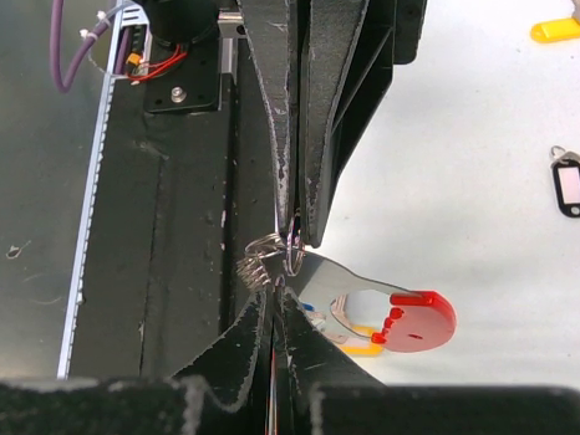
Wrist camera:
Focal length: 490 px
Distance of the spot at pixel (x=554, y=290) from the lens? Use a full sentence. Along the camera's viewing axis, the spot at pixel (x=554, y=290) is 34.4cm out.
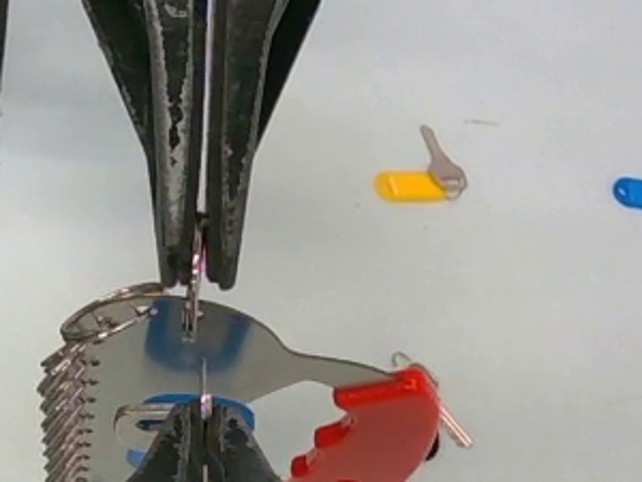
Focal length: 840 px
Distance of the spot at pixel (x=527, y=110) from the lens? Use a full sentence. Along the camera's viewing axis, the spot at pixel (x=527, y=110) is 60.6cm out.
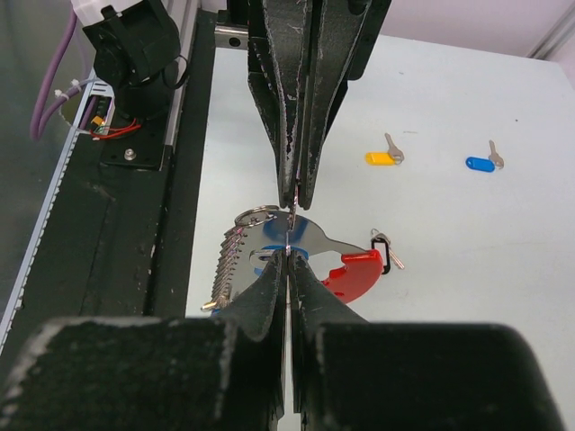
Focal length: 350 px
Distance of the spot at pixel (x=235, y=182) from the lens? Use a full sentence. Along the camera's viewing axis, the spot at pixel (x=235, y=182) is 45.6cm out.
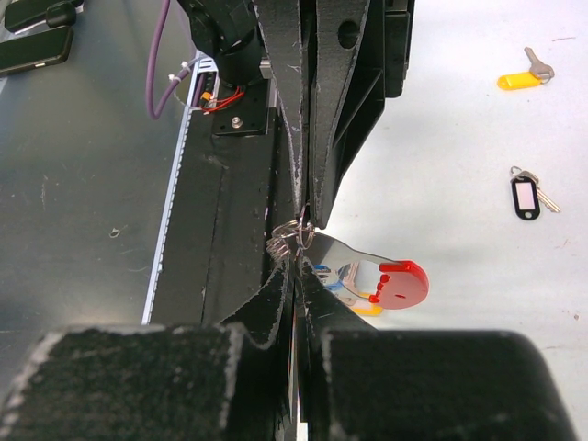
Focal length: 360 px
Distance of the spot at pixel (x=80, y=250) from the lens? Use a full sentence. Along the camera's viewing axis, the spot at pixel (x=80, y=250) is 42.5cm out.
